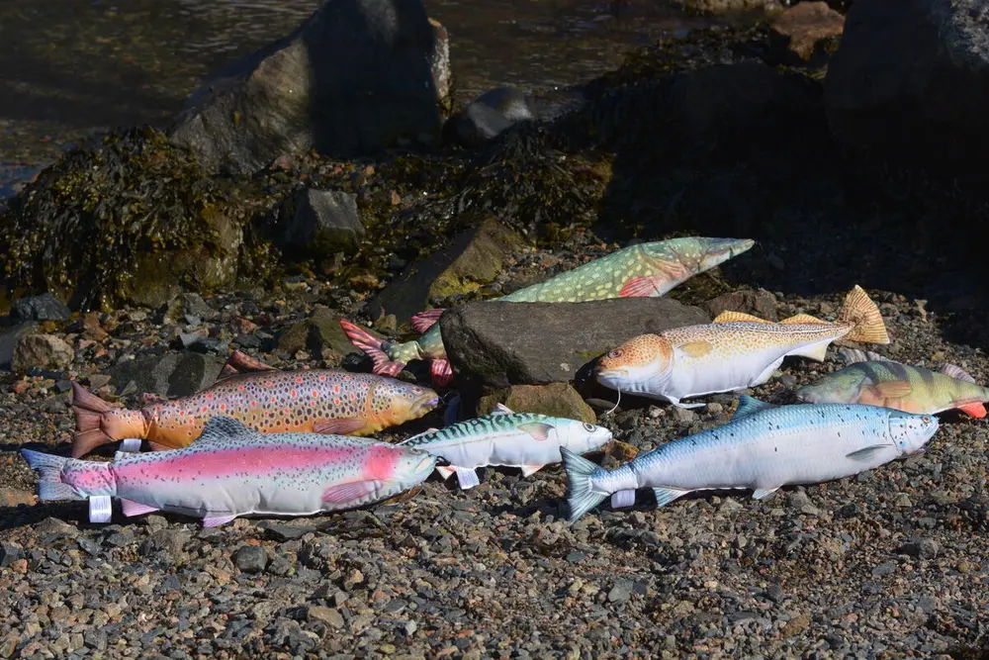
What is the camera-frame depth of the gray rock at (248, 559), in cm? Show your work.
Opposite edges: (233, 559), (268, 559)
Real size parallel to the image plane ~ 14.7 cm
Size in pixels = 268 - 233 = 35 px
Focal length ~ 1190 px
Distance from the camera = focal length * real size / size in pixels = 1190 * 14.7 / 35 = 499.8 cm
